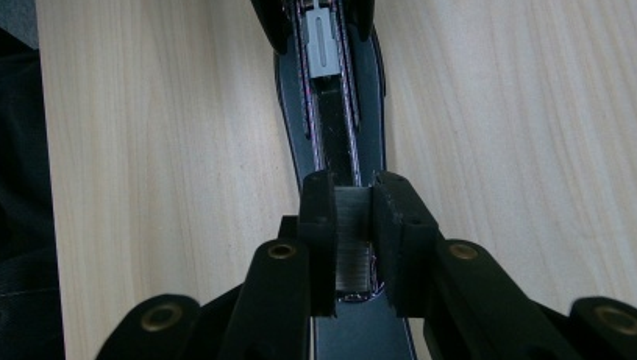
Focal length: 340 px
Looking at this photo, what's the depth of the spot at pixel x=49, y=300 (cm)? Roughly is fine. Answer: About 20 cm.
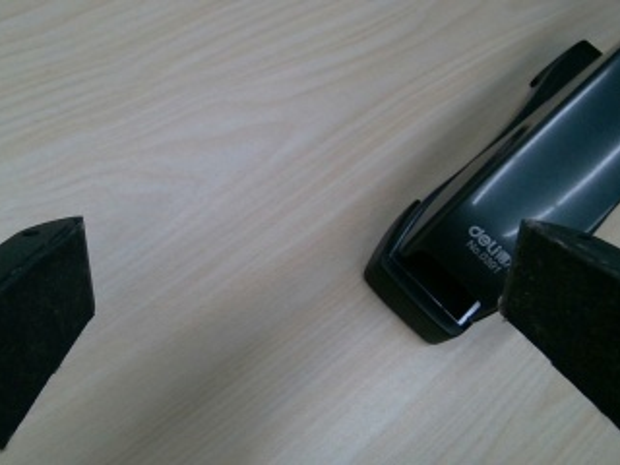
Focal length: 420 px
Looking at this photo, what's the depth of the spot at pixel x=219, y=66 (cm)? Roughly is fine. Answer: About 21 cm.
